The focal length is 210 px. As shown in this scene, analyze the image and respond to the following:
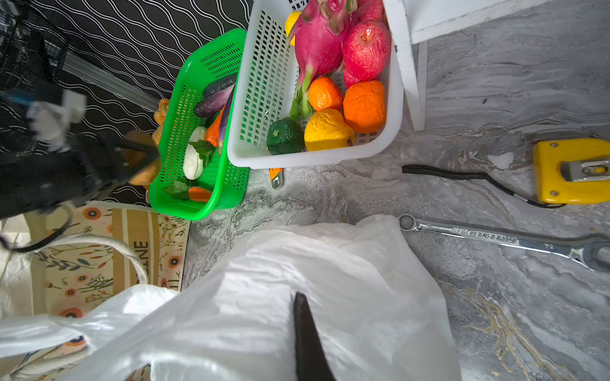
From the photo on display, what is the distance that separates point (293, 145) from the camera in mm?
358

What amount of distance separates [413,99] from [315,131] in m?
0.12

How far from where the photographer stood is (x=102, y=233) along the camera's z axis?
0.41 meters

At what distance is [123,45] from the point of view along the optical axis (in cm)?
55.8

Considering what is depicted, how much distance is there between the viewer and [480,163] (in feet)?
0.82

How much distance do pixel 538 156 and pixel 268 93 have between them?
14.94 inches

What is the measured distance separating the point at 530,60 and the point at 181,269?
2.301 feet

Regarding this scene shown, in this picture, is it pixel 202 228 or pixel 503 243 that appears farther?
pixel 202 228

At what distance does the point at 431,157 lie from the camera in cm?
27.8

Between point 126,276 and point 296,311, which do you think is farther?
point 126,276

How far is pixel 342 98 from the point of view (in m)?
0.33

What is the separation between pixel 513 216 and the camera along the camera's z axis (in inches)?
8.84

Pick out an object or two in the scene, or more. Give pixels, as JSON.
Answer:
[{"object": "plastic bag", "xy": [264, 280]}]

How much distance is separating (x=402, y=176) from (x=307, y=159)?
0.14 meters

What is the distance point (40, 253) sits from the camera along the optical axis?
1.054 feet

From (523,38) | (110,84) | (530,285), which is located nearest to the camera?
(530,285)

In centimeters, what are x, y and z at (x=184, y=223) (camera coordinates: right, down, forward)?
(-28.2, 9.4, 55.2)

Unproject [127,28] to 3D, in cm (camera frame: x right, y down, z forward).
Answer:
(-40.0, -35.3, 51.3)
